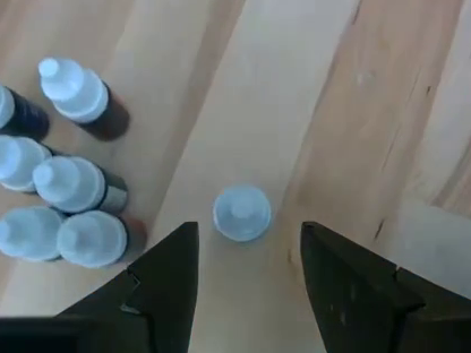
Moving sideways, through which edge could the small white-capped bottle at (6, 156) leave the frame only after the longer trip: right or left?
right
If the small white-capped bottle at (6, 156) slid a bit leftward in the camera's view, would the room between it and the gripper become larger or smaller?
larger
If rows were numbered upward starting from the bottom edge, which of the small white-capped bottle at (6, 156) or the cap at (92, 232) would be in a higher-numbered row?
the small white-capped bottle
